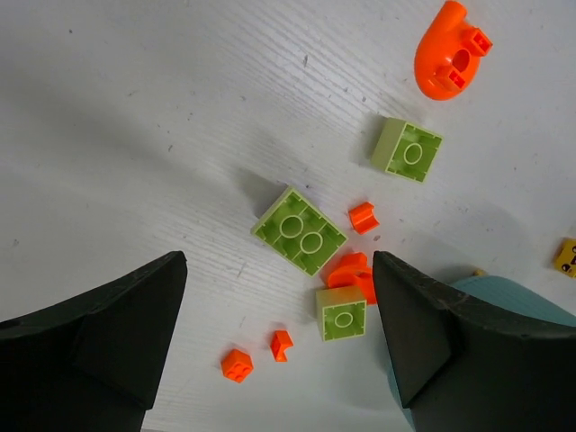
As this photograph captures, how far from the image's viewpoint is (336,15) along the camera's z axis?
18.9 cm

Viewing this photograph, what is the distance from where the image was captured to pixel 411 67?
0.703 ft

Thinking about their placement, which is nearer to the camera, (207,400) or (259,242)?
(259,242)

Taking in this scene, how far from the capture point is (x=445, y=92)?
0.224m

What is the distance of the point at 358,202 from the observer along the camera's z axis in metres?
0.240

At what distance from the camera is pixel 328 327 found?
0.250m

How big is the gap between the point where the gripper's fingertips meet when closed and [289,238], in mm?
44

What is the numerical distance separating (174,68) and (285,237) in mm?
103

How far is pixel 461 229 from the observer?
0.921 feet

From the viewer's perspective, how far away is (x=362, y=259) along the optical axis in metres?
0.242

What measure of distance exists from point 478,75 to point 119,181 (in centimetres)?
23.3

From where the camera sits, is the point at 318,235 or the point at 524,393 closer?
the point at 524,393

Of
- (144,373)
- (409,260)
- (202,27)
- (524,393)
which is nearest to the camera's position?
(524,393)

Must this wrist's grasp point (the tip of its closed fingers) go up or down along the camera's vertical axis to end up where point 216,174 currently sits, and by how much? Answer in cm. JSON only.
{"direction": "up", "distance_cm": 4.3}

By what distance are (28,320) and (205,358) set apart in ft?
0.612

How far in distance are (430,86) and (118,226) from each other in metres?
0.205

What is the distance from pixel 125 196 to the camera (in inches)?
7.50

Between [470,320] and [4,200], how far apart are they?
0.208 meters

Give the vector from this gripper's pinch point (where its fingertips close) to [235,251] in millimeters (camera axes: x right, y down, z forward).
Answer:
(-29, 3, 75)

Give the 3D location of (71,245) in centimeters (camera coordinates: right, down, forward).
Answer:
(-12.0, 1.3, 19.1)

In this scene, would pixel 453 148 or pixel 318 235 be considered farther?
pixel 453 148

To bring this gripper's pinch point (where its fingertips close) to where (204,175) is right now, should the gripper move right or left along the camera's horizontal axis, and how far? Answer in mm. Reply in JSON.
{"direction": "left", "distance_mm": 43}

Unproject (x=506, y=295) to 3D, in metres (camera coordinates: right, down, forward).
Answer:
(0.155, 0.054, 0.251)

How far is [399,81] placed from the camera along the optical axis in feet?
0.706

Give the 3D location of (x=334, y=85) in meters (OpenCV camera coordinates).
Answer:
(0.025, -0.079, 0.203)

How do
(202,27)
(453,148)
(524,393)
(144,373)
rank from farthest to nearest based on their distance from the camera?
(453,148) > (202,27) > (144,373) > (524,393)

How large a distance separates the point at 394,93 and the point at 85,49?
0.169m
